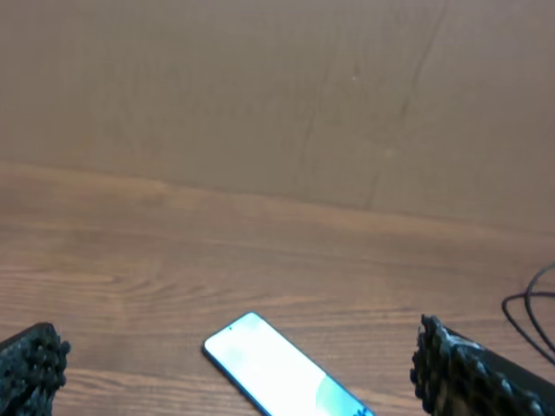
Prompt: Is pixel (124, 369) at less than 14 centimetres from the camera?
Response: no

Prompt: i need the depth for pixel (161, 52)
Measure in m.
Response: 0.541 metres

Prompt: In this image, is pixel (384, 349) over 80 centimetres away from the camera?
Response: no

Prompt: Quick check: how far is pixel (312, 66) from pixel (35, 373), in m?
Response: 0.574 metres

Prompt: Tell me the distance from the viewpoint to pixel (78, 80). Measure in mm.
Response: 543 millimetres

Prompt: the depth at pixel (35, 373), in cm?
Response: 8.0 centimetres

